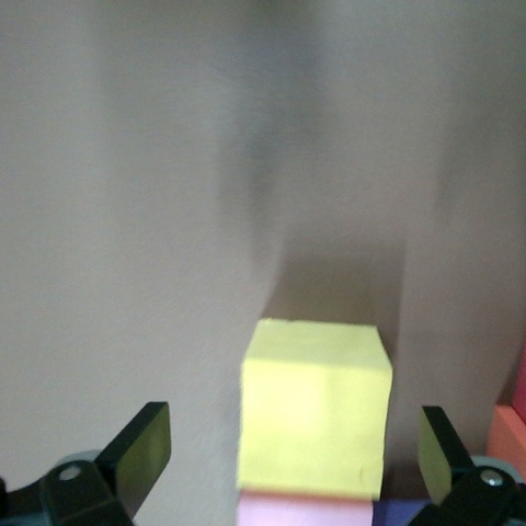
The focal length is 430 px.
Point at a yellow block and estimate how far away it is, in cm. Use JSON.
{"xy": [315, 378], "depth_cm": 17.3}
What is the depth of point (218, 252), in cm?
22.6
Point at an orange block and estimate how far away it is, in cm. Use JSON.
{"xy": [512, 444], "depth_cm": 21.5}
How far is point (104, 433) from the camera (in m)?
0.245
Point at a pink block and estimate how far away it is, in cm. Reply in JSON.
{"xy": [259, 509], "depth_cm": 18.6}
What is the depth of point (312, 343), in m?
0.199
